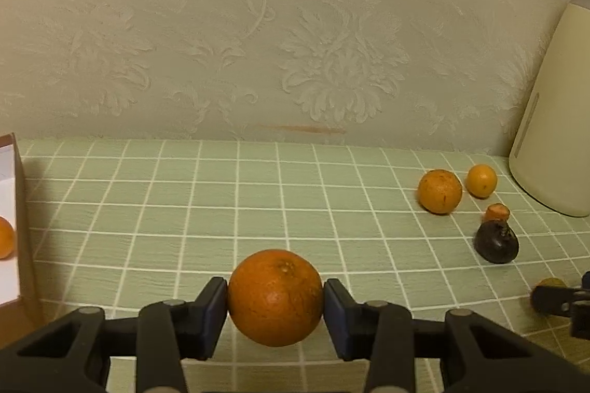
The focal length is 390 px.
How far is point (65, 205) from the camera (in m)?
0.28
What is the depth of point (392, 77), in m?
0.38
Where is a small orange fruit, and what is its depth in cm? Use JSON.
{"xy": [440, 188], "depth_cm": 29.9}
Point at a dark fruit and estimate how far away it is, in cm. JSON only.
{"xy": [495, 242], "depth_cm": 26.4}
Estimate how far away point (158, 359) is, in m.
0.07
